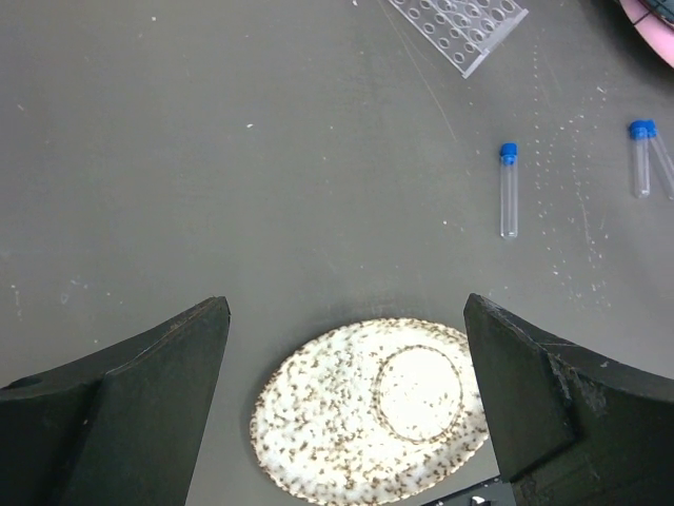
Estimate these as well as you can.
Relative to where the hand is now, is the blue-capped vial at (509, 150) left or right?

Right.

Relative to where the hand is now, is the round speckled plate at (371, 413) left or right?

Right.

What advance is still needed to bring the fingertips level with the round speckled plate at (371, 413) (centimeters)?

1.4 cm.

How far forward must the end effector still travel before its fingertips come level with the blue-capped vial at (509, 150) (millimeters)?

221 mm.

